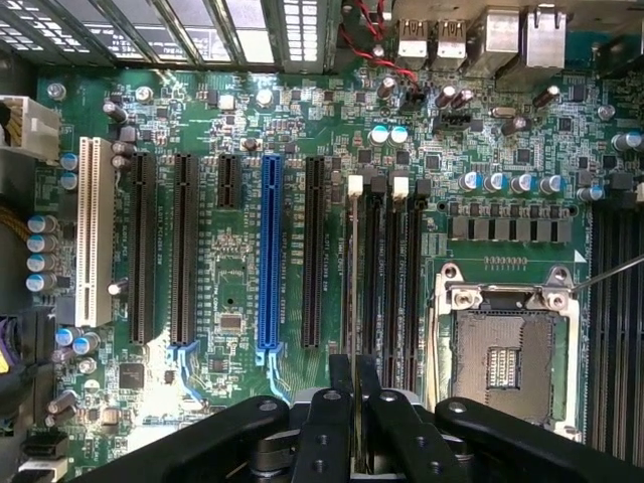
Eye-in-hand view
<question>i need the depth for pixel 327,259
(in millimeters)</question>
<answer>193</answer>
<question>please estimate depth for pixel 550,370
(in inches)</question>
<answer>8</answer>
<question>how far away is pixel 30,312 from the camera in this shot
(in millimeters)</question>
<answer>174</answer>
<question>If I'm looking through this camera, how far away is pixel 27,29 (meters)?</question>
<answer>0.16</answer>
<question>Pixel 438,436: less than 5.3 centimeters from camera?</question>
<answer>No.</answer>
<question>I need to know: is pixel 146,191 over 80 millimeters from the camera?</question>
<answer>Yes.</answer>
